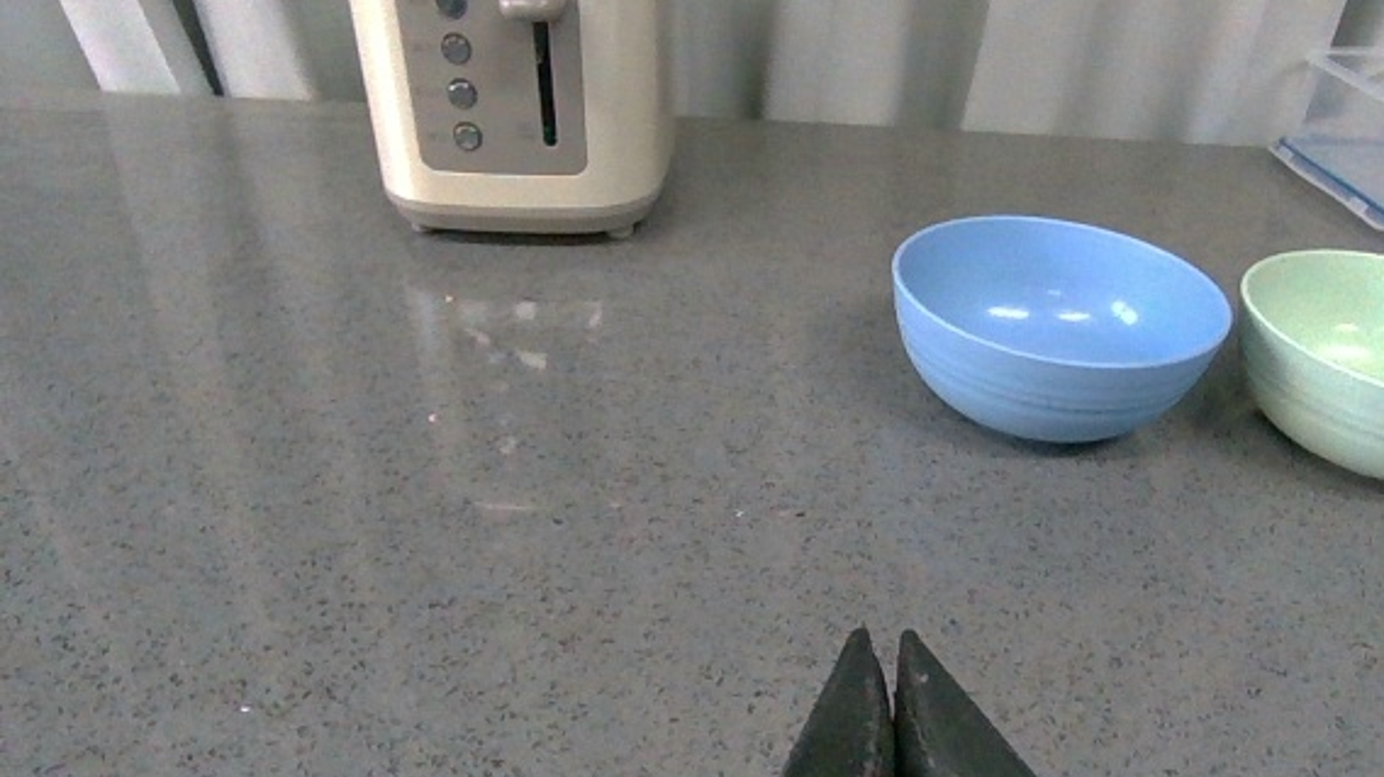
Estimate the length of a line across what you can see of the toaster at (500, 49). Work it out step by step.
True span ≈ 14.8 cm
Edge pixels: (359, 49), (668, 49)
Span in the image = 668 - 359 = 309 px
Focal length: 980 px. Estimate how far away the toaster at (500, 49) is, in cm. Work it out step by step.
Distance = focal length · true span / span in the image = 980 · 14.8 / 309 = 46.9 cm
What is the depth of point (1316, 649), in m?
0.307
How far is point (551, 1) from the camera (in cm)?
43.1
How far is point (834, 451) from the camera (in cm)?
38.1
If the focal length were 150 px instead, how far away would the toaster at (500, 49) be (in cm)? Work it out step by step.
Distance = focal length · true span / span in the image = 150 · 14.8 / 309 = 7.2 cm
